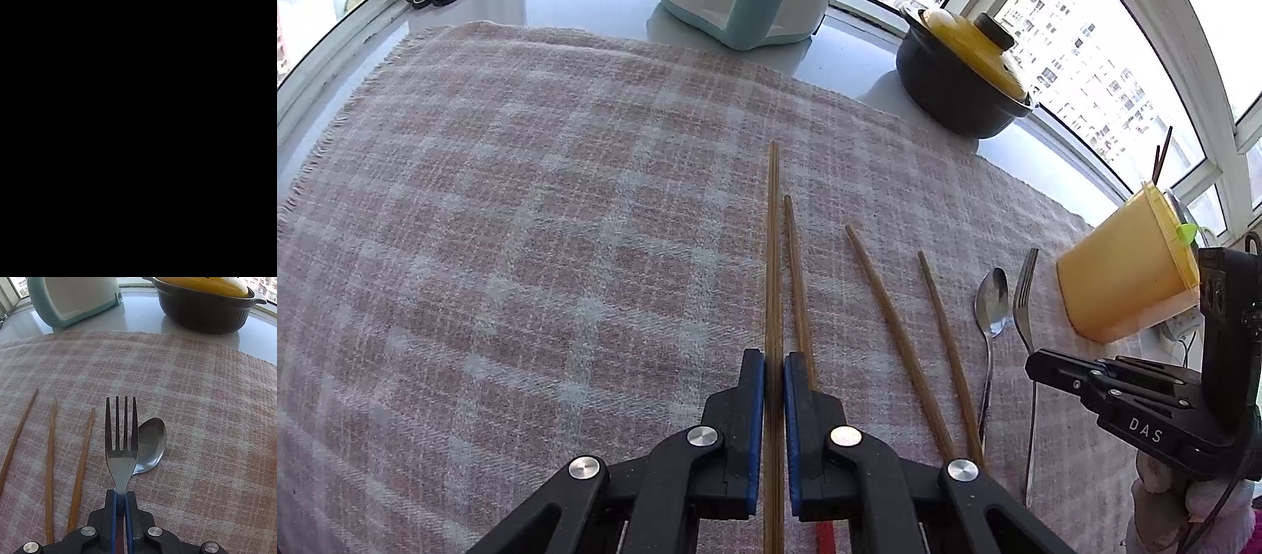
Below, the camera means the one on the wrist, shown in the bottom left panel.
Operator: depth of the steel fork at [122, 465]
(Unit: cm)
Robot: 12.9
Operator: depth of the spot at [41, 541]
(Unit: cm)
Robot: 12.3
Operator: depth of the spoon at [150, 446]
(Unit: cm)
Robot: 15.5
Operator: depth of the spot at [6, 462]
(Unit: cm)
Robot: 16.6
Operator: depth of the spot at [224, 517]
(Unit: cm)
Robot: 12.6
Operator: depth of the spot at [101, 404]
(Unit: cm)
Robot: 19.6
